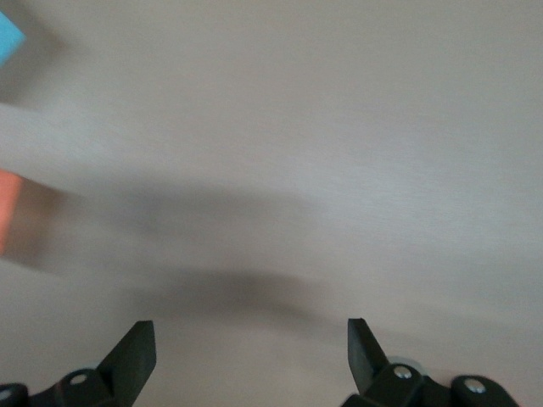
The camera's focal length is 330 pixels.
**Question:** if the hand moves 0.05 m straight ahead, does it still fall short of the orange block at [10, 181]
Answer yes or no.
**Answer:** Yes

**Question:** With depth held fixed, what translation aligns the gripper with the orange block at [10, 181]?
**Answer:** The lateral and vertical move bringing the gripper in line with the orange block at [10, 181] is 0.180 m left and 0.068 m up.

